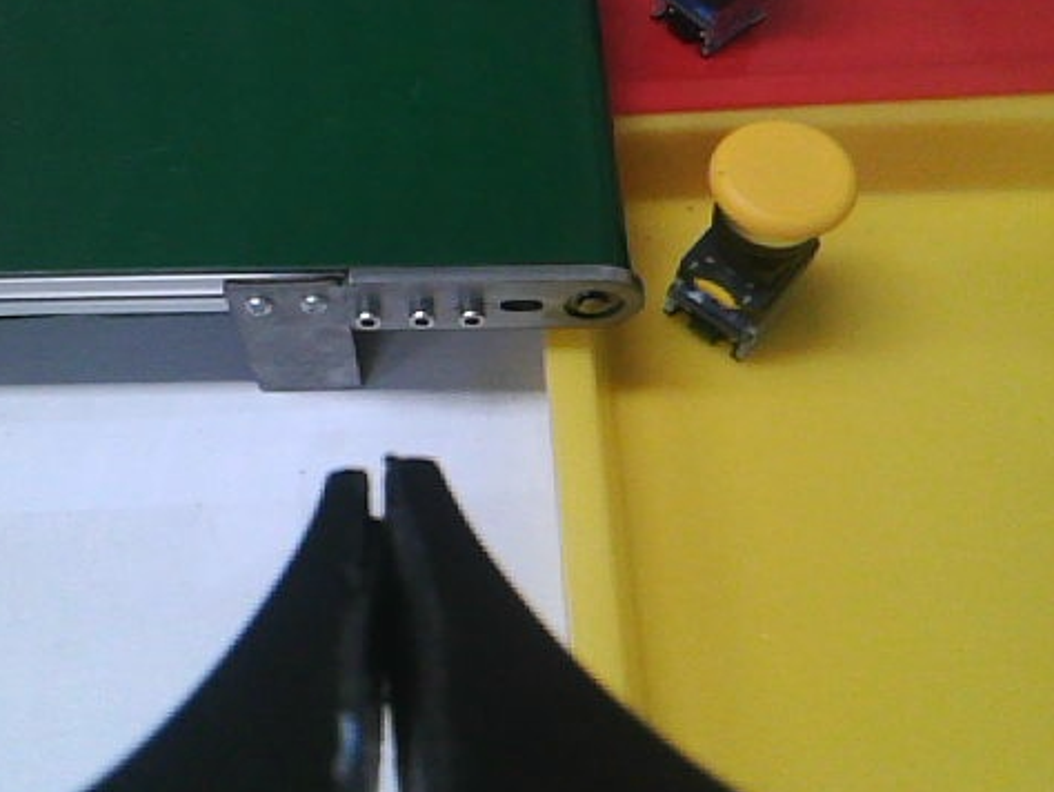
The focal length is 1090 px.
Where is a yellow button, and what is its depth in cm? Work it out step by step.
Position in the image: (783, 176)
Edges: (717, 202), (848, 159)
Span in the image = √((848 − 717)² + (202 − 159)²) = 138 px
Real span ≈ 3.7 cm
Depth = focal length × real span ÷ span in the image = 1090 × 3.7 ÷ 138 = 29.2 cm
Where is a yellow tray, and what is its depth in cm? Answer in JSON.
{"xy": [828, 535], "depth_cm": 32.0}
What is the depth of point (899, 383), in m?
0.343
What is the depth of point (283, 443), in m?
0.348
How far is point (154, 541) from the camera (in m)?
0.333
